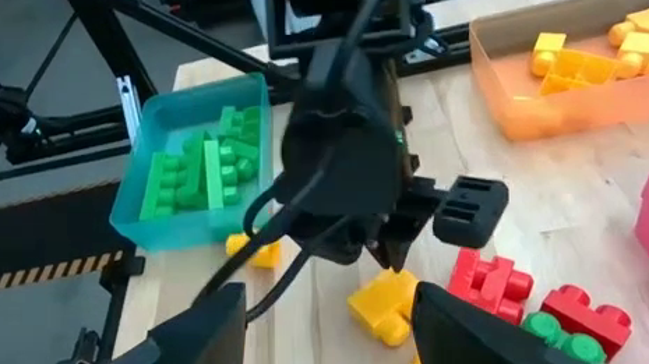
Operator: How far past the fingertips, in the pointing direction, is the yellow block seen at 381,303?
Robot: Approx. 27 cm.
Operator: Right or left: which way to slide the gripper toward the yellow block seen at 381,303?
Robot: For the yellow block seen at 381,303, it's right.
